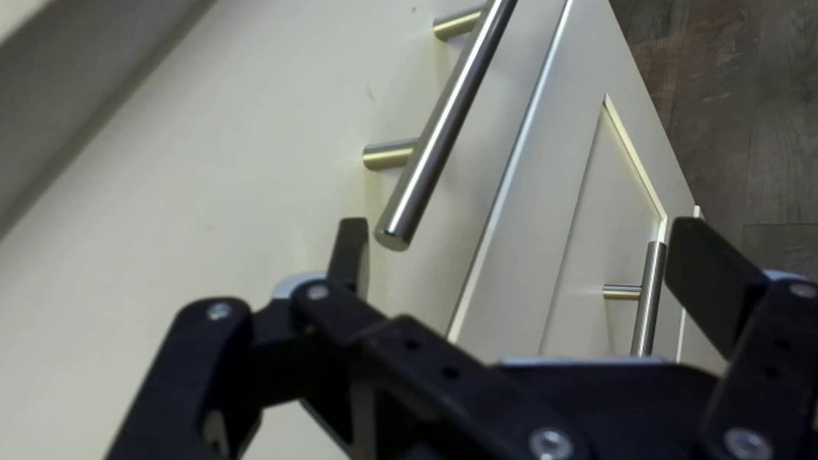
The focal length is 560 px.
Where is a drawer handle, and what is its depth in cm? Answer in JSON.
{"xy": [644, 292], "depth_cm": 35.9}
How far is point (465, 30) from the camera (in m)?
0.24
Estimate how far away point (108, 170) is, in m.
0.14
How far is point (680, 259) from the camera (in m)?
0.15
